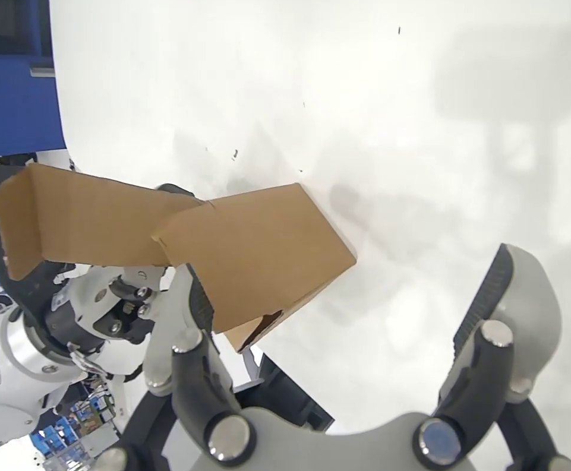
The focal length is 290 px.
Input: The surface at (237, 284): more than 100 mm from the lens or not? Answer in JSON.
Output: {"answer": true}
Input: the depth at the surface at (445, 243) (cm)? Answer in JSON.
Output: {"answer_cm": 16.8}
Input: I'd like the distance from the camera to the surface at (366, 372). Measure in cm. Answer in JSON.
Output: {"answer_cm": 24.0}
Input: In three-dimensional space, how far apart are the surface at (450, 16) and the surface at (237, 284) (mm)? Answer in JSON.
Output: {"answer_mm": 181}
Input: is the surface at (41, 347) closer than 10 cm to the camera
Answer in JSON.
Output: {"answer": false}
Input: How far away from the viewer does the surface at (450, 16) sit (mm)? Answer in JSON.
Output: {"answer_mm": 137}
